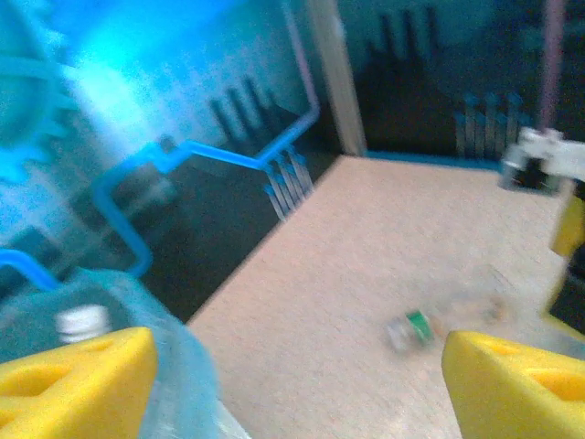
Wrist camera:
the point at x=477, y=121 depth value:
683 mm.
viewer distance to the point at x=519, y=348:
77 mm.
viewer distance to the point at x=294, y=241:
707 mm.
